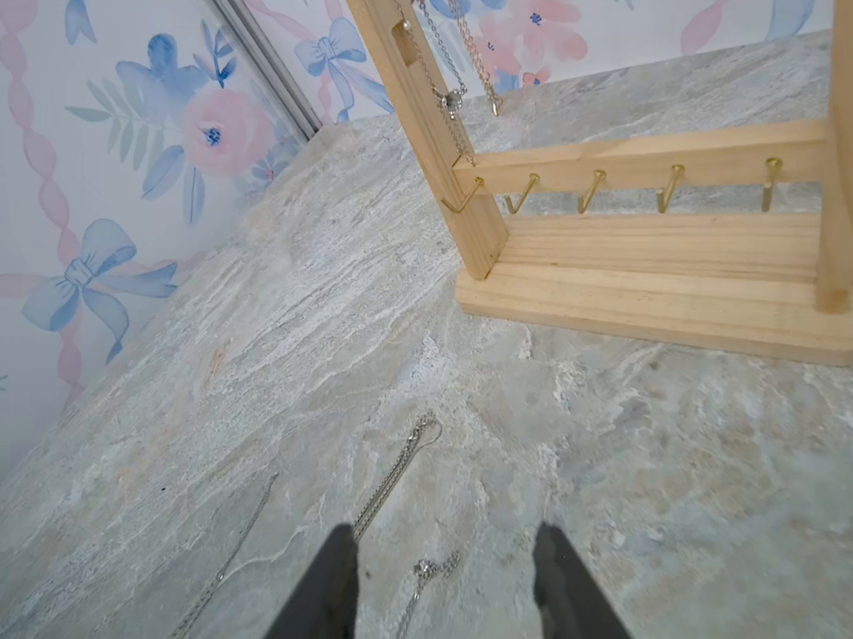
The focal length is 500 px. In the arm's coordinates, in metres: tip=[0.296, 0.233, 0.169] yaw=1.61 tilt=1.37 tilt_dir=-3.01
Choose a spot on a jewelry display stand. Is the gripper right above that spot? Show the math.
Jewelry display stand: at (762, 282)
Where the gripper would land: below the image
Offset right in the image ≈ 0.118 m
Offset up in the image ≈ 0.165 m
Image right, in the arm's axes = (cos(yaw), sin(yaw)) = (cos(1.61), sin(1.61)) = (-0.039, 0.999)
Image up, in the arm's axes = (-sin(yaw), cos(yaw)) = (-0.999, -0.039)
Move = offset right · image right + offset up · image up = 0.118 · (-0.039, 0.999) + 0.165 · (-0.999, -0.039) = (-0.169, 0.111) m
Goal = tip + move = (0.296, 0.233) + (-0.169, 0.111) = (0.127, 0.344) m
Distance to move = √((-0.169)² + 0.111²) = 0.202 m
Lined up (within 0.02 m)? 0.202 ≥ 0.02, so no
